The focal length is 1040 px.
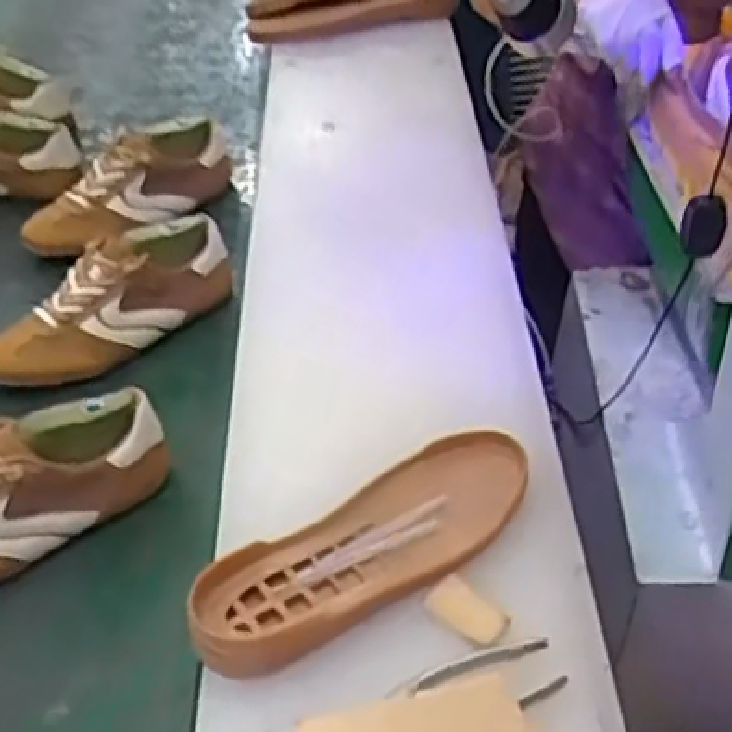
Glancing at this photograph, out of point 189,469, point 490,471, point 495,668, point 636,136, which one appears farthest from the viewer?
point 636,136

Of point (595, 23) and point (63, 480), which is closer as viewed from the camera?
point (63, 480)

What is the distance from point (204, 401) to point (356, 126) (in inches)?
18.26

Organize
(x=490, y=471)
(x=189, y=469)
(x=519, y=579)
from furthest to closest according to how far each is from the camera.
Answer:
1. (x=189, y=469)
2. (x=490, y=471)
3. (x=519, y=579)

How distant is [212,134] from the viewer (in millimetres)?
1214

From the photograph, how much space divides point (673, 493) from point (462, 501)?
0.754 feet

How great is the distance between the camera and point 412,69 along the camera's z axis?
134.6 centimetres

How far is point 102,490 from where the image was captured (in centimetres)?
78.8

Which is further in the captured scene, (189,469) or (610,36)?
(610,36)

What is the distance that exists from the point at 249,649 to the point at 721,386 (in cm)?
42.6

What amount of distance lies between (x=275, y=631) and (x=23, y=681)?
0.618 ft

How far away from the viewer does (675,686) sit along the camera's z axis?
86.1 centimetres

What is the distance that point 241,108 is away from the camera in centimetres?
141.6

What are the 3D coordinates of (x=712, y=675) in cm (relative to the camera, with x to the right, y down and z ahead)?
(29.4, 26.3, 85.5)

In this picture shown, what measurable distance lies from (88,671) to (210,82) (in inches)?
37.74

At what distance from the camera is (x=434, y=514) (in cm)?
72.6

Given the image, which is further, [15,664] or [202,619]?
[15,664]

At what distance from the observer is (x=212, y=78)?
4.789 ft

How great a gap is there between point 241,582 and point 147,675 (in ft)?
0.32

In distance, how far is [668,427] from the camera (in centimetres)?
92.2

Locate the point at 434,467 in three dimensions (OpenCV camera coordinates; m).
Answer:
(0.050, 0.074, 0.750)

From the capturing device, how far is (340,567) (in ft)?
2.22

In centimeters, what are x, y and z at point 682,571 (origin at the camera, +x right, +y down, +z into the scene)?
(24.9, 16.1, 79.5)
